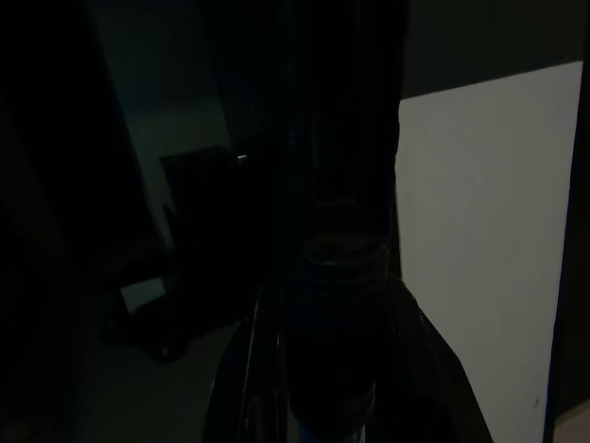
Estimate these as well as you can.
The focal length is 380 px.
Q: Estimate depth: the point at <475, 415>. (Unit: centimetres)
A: Its depth is about 6.6cm.
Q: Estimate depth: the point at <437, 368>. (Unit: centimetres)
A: Its depth is about 7.1cm.
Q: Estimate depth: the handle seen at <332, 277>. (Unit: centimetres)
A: Its depth is about 7.2cm.
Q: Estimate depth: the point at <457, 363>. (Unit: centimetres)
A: Its depth is about 7.3cm.
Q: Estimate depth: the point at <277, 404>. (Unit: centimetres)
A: Its depth is about 6.8cm.
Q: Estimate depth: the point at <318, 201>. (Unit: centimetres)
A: Its depth is about 6.9cm.
